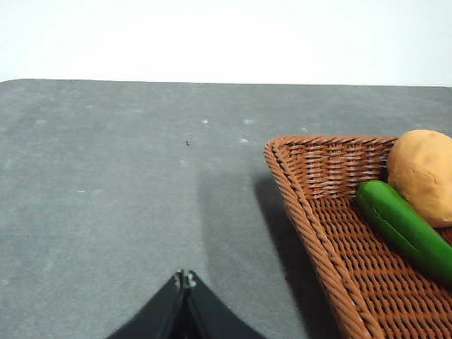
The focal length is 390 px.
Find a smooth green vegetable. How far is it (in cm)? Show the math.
Location: (388, 213)
Opposite edges: (393, 246), (422, 217)
Apparent size = √((422 - 393)² + (246 - 217)²) = 41 px
True size ≈ 3.1 cm
Depth = focal length × true size / apparent size = 390 × 3.1 / 41 = 29.5 cm
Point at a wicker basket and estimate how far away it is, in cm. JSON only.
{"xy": [392, 312], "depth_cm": 26.2}
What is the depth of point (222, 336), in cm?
8.6
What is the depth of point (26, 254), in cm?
32.0
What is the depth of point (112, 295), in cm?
28.5
